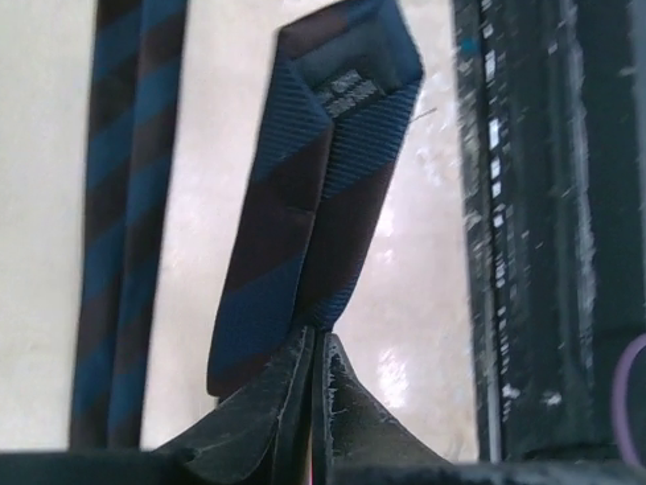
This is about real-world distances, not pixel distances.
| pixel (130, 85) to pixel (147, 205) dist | 2.7 inches |
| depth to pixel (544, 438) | 14.2 inches |
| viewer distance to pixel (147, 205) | 12.8 inches |
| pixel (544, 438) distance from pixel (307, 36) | 13.0 inches |
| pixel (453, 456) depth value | 13.9 inches |
